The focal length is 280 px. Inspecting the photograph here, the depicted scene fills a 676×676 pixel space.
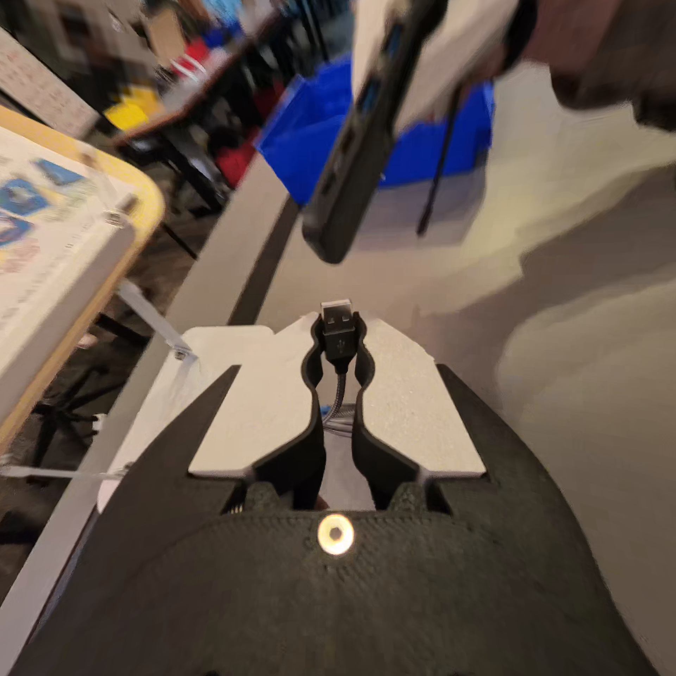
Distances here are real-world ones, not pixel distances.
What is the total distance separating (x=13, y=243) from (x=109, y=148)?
19.945 ft

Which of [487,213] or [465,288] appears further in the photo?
[487,213]

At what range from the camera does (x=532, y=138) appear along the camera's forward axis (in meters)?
0.351

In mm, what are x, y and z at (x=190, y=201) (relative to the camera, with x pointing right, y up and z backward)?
(-1446, 1335, -2783)

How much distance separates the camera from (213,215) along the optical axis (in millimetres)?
2445

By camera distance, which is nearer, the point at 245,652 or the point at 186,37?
the point at 245,652

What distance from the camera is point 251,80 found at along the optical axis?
115.55 inches

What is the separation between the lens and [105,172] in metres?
0.236

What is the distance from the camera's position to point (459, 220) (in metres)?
0.325

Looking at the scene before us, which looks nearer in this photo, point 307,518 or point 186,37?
point 307,518

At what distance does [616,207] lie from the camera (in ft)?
0.868

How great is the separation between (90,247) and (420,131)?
1.130 feet

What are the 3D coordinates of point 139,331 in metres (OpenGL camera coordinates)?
(-1.352, 0.047, -1.929)

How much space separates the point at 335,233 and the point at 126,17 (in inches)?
295.88

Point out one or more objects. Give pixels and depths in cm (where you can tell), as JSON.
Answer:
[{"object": "black USB-A plug", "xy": [338, 330], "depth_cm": 11.1}, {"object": "hub", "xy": [351, 165], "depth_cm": 10.1}, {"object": "blue bin", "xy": [321, 120]}]

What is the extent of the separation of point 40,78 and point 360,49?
165.7 centimetres

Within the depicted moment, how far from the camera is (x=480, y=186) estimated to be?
34.2 cm

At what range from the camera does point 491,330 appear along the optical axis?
0.248 meters
